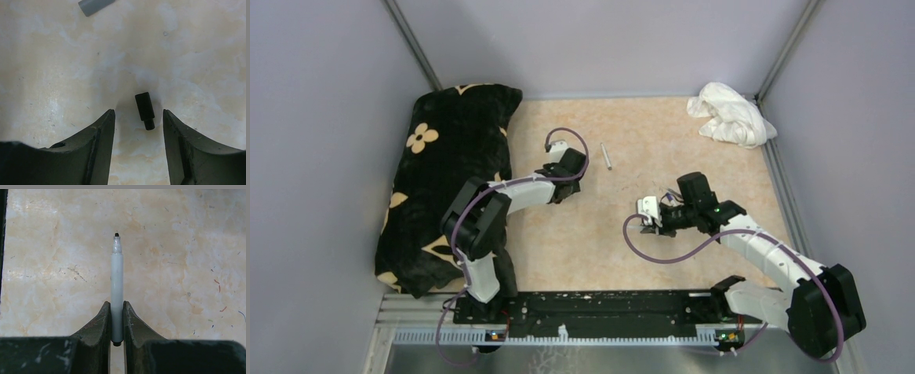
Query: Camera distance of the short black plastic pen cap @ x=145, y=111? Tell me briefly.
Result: Depth: 147 millimetres.
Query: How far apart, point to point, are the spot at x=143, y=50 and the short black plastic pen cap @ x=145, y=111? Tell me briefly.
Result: Roughly 55 millimetres.
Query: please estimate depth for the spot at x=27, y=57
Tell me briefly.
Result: I'd say 159 millimetres.
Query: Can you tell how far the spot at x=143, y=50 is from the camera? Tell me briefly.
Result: 151 millimetres.
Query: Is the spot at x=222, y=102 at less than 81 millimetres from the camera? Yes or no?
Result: no
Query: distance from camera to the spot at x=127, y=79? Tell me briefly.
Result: Looks like 155 millimetres.
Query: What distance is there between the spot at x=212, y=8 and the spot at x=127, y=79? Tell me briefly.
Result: The distance is about 101 millimetres.
